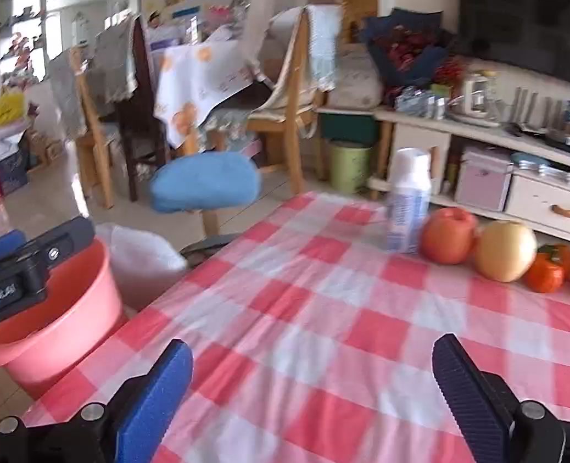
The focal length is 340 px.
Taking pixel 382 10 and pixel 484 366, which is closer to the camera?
pixel 484 366

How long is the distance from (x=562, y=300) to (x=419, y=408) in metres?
0.273

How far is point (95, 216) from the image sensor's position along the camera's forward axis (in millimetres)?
1645

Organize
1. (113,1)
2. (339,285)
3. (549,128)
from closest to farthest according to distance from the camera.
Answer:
1. (339,285)
2. (549,128)
3. (113,1)

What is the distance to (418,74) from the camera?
1309mm

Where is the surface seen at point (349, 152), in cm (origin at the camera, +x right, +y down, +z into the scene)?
(30.8, -38.3, 158.0)

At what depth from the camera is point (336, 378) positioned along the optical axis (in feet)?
0.889

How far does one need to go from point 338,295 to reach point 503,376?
0.200m

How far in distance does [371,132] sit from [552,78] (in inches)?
38.52

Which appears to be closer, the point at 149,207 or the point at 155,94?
the point at 155,94

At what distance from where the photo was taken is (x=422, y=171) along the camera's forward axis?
379mm

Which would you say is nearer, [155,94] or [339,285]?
[339,285]

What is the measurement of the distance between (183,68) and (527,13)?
155.5 centimetres

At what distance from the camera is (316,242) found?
466 millimetres

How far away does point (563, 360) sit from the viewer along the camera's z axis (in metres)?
0.246

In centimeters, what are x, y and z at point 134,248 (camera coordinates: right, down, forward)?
(-22.3, 2.3, 46.2)

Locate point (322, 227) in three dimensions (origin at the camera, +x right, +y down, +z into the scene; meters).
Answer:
(0.055, -0.006, 0.502)

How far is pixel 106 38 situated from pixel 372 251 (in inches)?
60.29

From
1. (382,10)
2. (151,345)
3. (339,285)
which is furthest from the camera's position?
(382,10)

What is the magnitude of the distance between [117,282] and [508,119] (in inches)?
66.75

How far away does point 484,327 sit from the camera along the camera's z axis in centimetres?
30.6

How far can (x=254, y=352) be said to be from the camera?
30.1 cm

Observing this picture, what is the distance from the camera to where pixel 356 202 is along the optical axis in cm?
57.6
